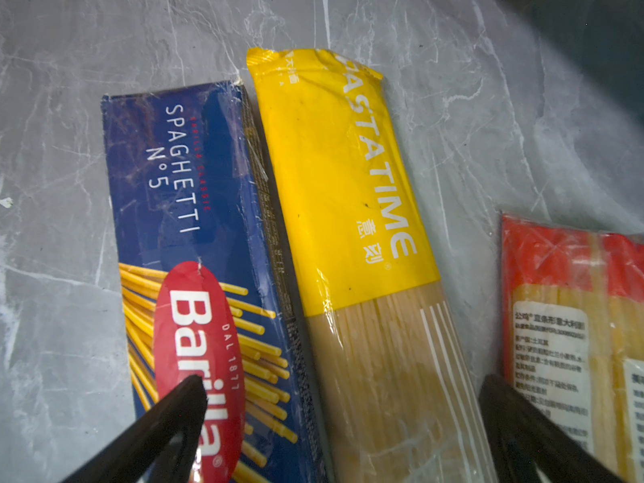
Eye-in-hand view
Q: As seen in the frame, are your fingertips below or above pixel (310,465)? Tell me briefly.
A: In the frame, the fingertips are above pixel (310,465).
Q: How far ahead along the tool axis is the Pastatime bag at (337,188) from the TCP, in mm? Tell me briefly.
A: Still 79 millimetres.
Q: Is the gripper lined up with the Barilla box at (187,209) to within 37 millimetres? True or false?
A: false
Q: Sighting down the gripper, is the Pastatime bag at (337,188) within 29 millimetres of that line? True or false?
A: false
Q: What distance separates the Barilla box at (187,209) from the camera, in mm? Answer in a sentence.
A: That's 128 millimetres.
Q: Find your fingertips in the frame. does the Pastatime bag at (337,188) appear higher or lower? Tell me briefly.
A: The Pastatime bag at (337,188) is higher in the frame.
